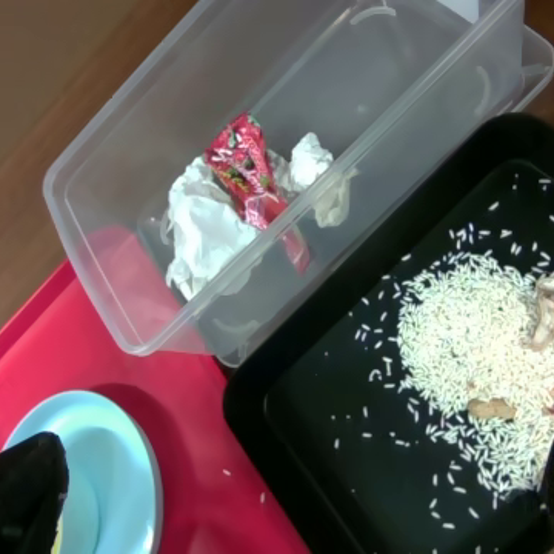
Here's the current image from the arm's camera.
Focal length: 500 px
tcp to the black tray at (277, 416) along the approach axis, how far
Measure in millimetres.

Still 204 mm.

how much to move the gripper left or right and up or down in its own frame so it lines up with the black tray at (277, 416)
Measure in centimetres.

To center the black tray at (277, 416) on the tool axis, the gripper moves 2.0 cm to the left and 16.3 cm down.

